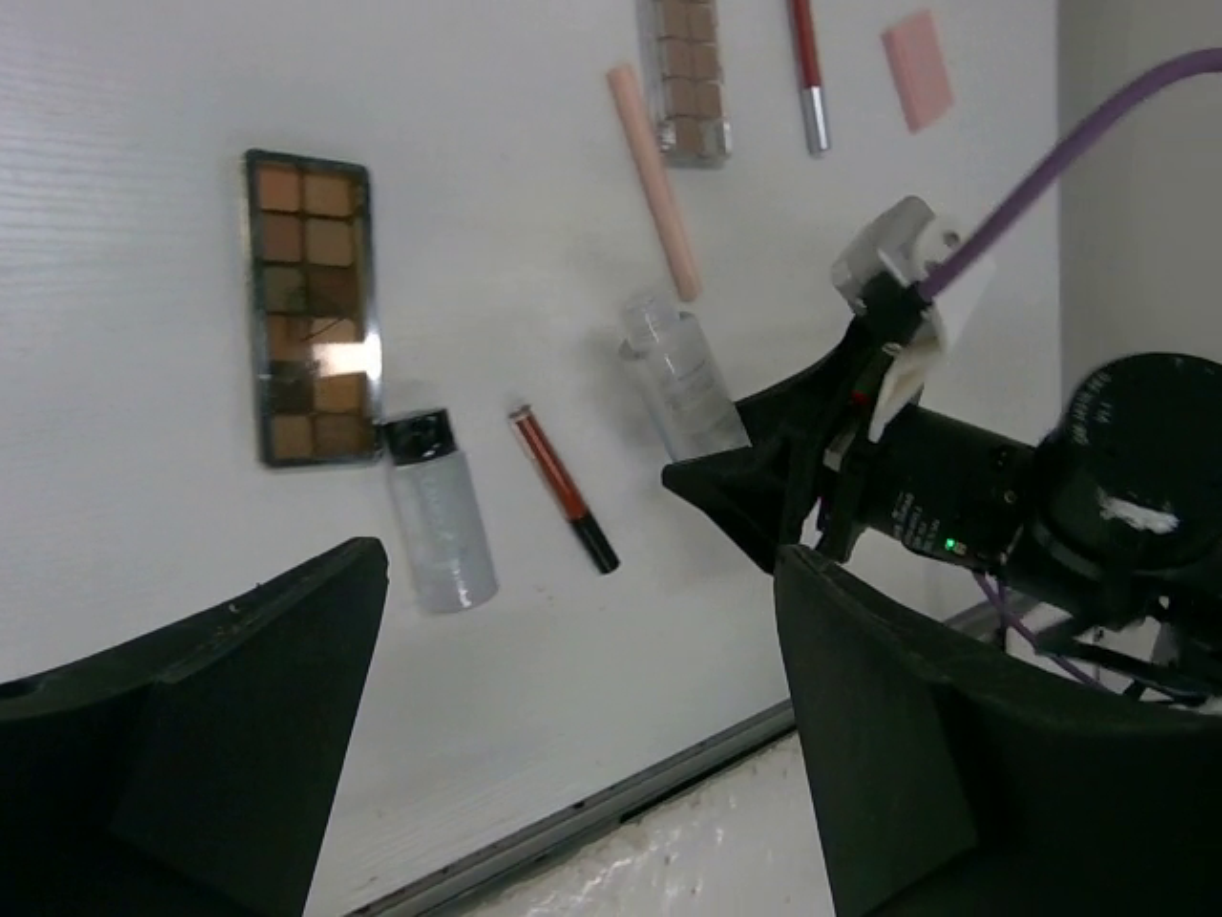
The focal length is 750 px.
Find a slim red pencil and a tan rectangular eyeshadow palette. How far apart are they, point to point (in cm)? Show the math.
Slim red pencil: pixel (564, 488), depth ≈ 38.9 cm
Tan rectangular eyeshadow palette: pixel (310, 308), depth ≈ 31.6 cm
Gap across the image ≈ 13.0 cm
Depth gap = 38.9 - 31.6 = 7.3 cm
Straight-line distance = √(gap across the image² + depth gap²) = √(13.0² + 7.3²) = 14.9 cm
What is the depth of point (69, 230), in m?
0.270
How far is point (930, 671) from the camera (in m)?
0.083
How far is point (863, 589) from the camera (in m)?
0.114
